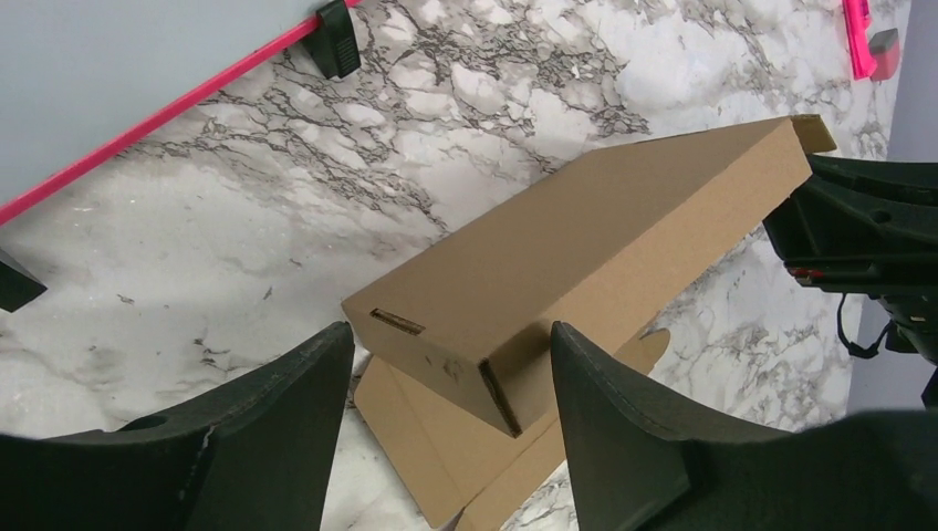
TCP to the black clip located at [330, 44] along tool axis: 12.1 centimeters
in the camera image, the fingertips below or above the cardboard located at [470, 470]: above
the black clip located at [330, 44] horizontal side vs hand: left
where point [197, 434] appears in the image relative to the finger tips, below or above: below
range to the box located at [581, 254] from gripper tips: 6.6 centimeters
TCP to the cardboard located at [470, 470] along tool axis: 1.7 centimeters
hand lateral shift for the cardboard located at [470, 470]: right: 0.6 centimeters
